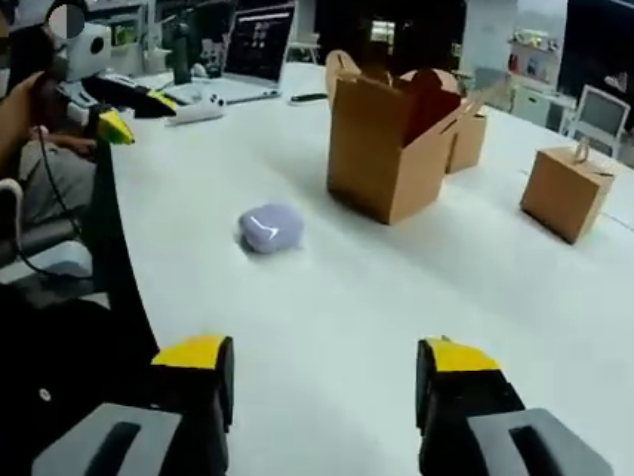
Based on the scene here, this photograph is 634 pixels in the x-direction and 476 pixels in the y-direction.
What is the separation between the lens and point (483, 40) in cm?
332.8

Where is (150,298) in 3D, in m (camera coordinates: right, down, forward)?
(-0.125, 0.050, 0.211)

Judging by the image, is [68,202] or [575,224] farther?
[68,202]

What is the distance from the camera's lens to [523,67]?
2725 mm

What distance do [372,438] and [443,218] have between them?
24.6 cm

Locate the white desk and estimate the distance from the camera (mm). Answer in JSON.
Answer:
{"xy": [556, 326], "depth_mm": 195}

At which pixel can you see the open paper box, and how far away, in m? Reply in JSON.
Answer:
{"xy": [391, 153], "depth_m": 0.266}

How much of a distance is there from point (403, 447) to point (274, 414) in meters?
0.073

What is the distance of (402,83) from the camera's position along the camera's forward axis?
319 mm

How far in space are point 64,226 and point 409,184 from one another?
2.933ft

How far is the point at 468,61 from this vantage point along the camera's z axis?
362.2 centimetres

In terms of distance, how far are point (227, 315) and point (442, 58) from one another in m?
4.942

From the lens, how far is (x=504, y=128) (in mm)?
714

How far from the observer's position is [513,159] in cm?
50.7

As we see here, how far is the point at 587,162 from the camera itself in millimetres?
281

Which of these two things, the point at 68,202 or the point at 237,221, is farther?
the point at 68,202

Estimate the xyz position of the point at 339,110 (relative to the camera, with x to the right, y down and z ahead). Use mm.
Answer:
(23, -128, 297)

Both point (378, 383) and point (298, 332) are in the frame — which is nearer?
point (378, 383)

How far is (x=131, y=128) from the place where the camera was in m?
0.541
